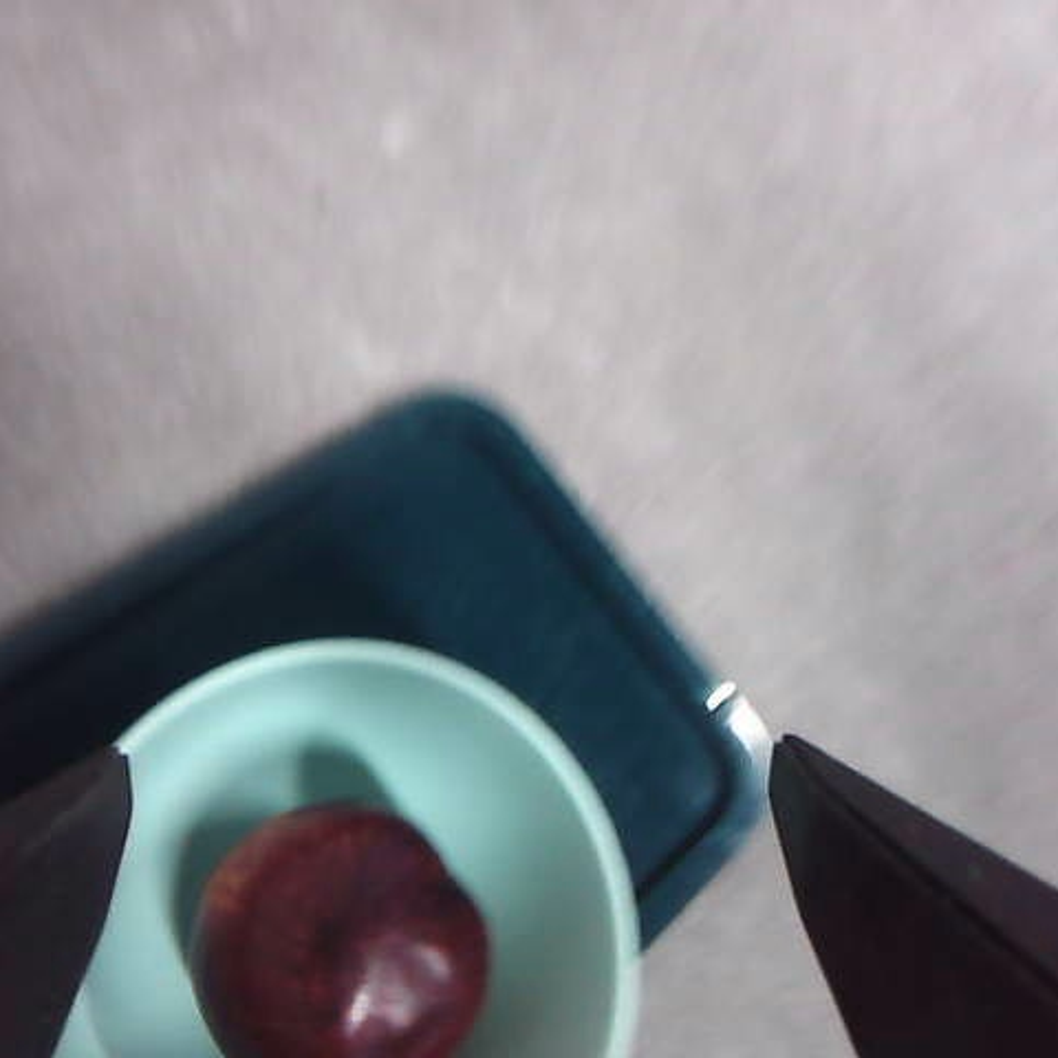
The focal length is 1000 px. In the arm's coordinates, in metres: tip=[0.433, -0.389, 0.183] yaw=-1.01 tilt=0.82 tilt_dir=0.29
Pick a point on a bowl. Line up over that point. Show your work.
Bowl: pixel (571, 818)
Going straight down, the gripper lands at: (335, 857)
Error right in the picture ≈ 0.056 m
Error up in the picture ≈ 0.011 m
Picture right, in the arm's axes = (cos(yaw), sin(yaw)) = (cos(-1.01), sin(-1.01)) = (0.532, -0.847)
Picture up, in the arm's axes = (-sin(yaw), cos(yaw)) = (0.847, 0.532)
Move = error right · picture right + error up · picture up = 0.056 · (0.532, -0.847) + 0.011 · (0.847, 0.532) = (0.039, -0.042) m
New position = tip + move = (0.433, -0.389) + (0.039, -0.042) = (0.472, -0.431) m
Distance to move = √(0.039² + (-0.042)²) = 0.057 m
Lined up already (within 0.02 m)? 0.057 ≥ 0.02, so no
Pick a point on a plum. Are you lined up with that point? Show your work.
Plum: pixel (340, 933)
Going straight down, the gripper lands at: (335, 857)
Error right in the picture ≈ 0.002 m
Error up in the picture ≈ -0.014 m
Picture right, in the arm's axes = (cos(yaw), sin(yaw)) = (cos(-1.01), sin(-1.01)) = (0.532, -0.847)
Picture up, in the arm's axes = (-sin(yaw), cos(yaw)) = (0.847, 0.532)
Move = error right · picture right + error up · picture up = 0.002 · (0.532, -0.847) + (-0.014) · (0.847, 0.532) = (-0.011, -0.009) m
New position = tip + move = (0.433, -0.389) + (-0.011, -0.009) = (0.422, -0.398) m
Distance to move = √((-0.011)² + (-0.009)²) = 0.014 m
Lined up (within 0.02 m)? 0.014 < 0.02, so yes
